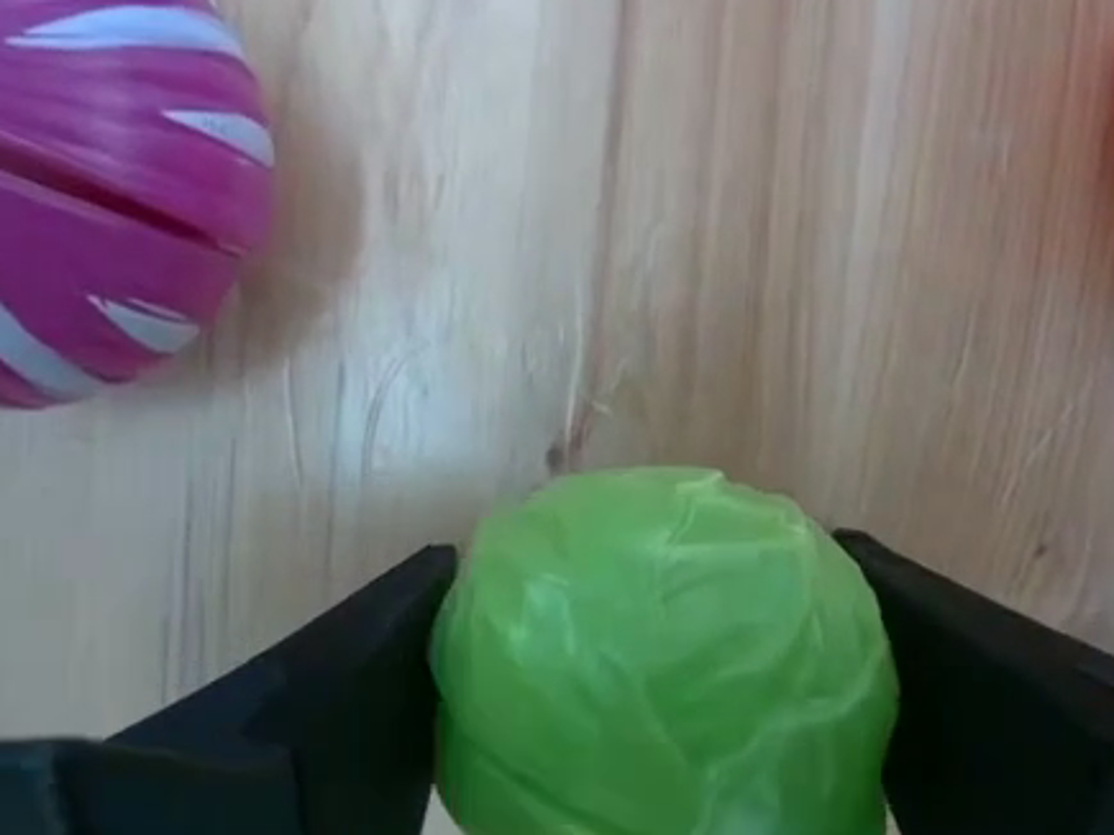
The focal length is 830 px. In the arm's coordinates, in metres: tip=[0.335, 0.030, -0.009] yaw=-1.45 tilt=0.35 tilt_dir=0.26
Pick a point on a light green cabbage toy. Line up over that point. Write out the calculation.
Light green cabbage toy: at (661, 669)
Where the gripper would land: (638, 578)
Offset right in the image ~ 0.001 m
Offset up in the image ~ 0.000 m
Image right, in the arm's axes = (cos(yaw), sin(yaw)) = (cos(-1.45), sin(-1.45)) = (0.121, -0.993)
Image up, in the arm's axes = (-sin(yaw), cos(yaw)) = (0.993, 0.121)
Move = offset right * image right + offset up * image up = 0.001 * (0.121, -0.993) + 0.000 * (0.993, 0.121) = (0.000, -0.001) m
Target = tip + move = (0.335, 0.030) + (0.000, -0.001) = (0.335, 0.029) m
Distance to move = sqrt(0.000**2 + (-0.001)**2) = 0.001 m
Lined up before moving (within 0.02 m)? 0.001 < 0.02, so yes
